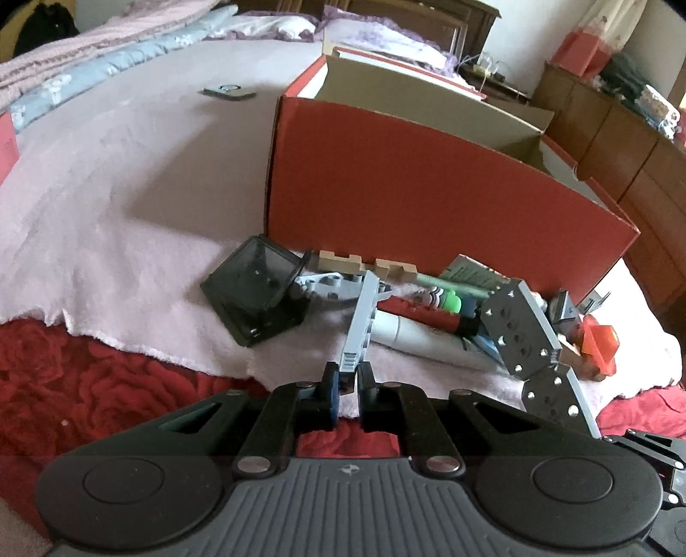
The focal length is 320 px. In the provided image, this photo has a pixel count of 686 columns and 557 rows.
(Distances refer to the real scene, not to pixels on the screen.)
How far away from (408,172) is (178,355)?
0.186m

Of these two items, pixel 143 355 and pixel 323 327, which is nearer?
pixel 143 355

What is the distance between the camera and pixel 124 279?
0.198 m

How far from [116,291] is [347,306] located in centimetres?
17.4

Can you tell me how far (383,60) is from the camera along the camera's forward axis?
0.503 m

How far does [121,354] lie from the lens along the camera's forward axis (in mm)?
164

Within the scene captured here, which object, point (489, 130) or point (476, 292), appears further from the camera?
point (489, 130)

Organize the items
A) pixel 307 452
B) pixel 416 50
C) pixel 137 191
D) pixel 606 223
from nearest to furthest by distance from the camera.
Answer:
pixel 307 452
pixel 606 223
pixel 137 191
pixel 416 50

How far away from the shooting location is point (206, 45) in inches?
35.71

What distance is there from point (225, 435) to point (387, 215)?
18.5cm

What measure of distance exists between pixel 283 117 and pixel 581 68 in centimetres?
216.8

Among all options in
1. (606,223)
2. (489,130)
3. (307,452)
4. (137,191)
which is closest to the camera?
(307,452)

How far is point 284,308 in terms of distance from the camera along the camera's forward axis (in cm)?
20.9

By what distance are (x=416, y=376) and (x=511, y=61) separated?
2.280 meters

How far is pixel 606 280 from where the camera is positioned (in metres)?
0.369

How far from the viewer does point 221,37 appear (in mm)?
1038

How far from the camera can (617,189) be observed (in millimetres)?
1039

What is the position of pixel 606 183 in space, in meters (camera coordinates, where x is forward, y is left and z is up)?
(1.101, -1.221, 0.529)

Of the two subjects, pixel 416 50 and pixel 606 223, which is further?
pixel 416 50

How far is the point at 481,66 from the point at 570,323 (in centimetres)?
190.8

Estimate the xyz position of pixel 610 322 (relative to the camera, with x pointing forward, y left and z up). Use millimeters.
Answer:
(305, -326, -36)

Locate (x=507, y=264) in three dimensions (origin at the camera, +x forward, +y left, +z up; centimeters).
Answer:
(24.9, -13.3, 2.6)

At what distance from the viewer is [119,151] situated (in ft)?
0.995
